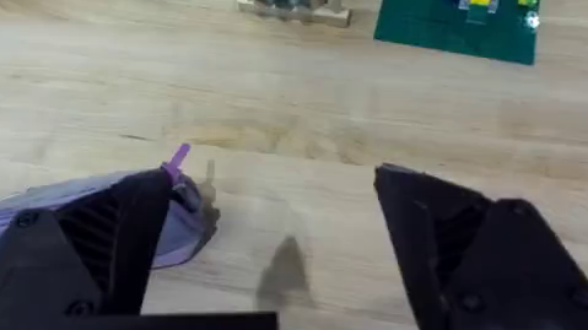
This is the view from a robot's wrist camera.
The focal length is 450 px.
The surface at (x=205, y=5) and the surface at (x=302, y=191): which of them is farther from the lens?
The surface at (x=205, y=5)
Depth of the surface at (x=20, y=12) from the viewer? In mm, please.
Approx. 535 mm
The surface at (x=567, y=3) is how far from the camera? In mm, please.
Approx. 484 mm
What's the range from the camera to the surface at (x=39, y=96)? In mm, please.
Approx. 493 mm
